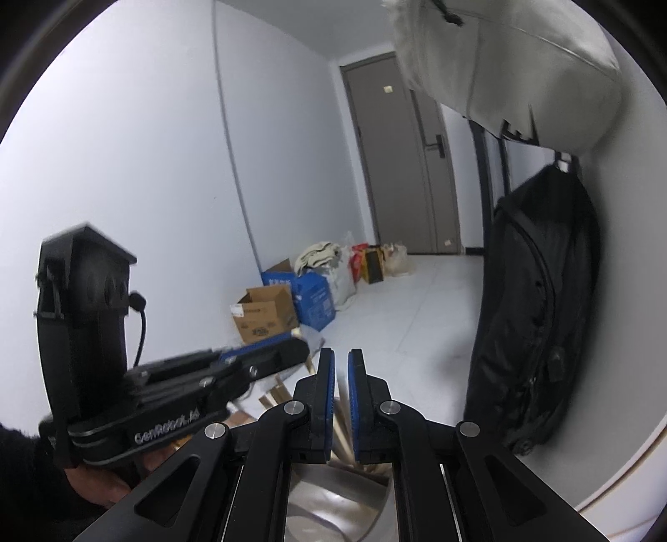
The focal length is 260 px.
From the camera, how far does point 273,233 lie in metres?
1.477

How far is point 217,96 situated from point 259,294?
113.4 centimetres

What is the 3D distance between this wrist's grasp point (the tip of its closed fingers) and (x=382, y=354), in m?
1.080

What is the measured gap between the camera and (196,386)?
9.7 centimetres

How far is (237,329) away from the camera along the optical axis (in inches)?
49.22

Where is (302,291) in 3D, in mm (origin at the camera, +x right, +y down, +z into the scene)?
(-196, 11, 1320)

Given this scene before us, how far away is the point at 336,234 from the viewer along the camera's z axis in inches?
81.61

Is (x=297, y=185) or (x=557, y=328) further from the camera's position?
(x=297, y=185)

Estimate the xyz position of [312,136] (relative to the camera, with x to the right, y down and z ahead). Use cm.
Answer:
(-21.7, -118.8, 173.5)

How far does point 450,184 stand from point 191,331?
2.192m

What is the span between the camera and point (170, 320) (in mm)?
930

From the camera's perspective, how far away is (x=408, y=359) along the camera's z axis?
1084mm

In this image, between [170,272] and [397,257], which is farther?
[397,257]

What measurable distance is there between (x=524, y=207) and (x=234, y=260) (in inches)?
49.41

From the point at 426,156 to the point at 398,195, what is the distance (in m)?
0.472

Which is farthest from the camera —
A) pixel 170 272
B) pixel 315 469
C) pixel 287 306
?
pixel 287 306

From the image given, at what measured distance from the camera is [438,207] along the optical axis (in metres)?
2.117

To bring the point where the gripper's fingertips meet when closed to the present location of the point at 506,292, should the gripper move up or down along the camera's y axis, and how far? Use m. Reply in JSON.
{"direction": "up", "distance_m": 0.033}

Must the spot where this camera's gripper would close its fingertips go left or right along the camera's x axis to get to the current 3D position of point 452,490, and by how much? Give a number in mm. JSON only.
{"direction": "right", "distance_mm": 32}

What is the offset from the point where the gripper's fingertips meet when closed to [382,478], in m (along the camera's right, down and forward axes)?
(0.028, 0.096, 0.013)

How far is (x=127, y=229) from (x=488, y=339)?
116.7cm

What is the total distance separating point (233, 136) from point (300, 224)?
0.754 meters

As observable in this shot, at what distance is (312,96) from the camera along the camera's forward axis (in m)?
1.675

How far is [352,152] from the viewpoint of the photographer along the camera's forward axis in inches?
87.22

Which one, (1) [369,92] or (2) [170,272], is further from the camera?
(1) [369,92]

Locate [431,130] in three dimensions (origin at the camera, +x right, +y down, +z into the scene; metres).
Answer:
(0.789, -1.375, 1.822)

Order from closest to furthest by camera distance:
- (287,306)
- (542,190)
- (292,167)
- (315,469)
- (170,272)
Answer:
(315,469) → (542,190) → (170,272) → (287,306) → (292,167)
